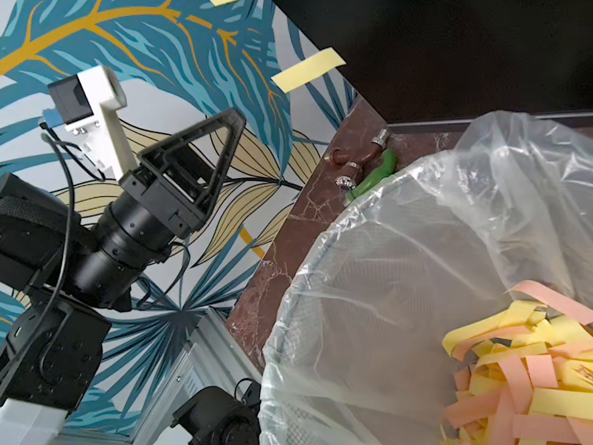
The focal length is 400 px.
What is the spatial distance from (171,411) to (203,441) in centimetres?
34.5

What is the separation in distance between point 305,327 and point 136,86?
483 millimetres

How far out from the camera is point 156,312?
0.737 metres

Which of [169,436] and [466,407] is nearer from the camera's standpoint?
[466,407]

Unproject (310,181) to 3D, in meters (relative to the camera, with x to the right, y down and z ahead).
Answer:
(0.027, -0.069, 0.740)

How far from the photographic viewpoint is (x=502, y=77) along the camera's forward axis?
0.895 feet

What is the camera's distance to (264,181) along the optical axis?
30.45 inches

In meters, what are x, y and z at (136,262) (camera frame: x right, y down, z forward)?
(-0.139, 0.033, 0.360)

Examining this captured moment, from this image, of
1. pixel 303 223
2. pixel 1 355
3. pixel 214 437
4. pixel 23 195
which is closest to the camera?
pixel 23 195

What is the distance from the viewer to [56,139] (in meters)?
0.351

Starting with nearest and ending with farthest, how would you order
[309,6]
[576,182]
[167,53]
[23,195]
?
[576,182] < [309,6] < [23,195] < [167,53]

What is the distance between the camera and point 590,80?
24.4 cm

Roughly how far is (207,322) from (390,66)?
1.949 ft

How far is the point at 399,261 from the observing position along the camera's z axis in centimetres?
28.5

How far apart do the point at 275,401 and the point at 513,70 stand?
0.821 ft

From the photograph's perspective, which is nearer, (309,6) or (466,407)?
(309,6)

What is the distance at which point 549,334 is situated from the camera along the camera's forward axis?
0.331 metres

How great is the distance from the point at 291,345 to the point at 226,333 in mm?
498

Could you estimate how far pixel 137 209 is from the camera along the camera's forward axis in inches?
13.39

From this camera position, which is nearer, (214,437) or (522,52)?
(522,52)

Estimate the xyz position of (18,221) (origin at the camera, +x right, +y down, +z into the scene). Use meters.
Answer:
(-0.207, 0.000, 0.315)

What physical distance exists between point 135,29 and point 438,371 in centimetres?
56.3

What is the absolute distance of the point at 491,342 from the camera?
0.367 metres
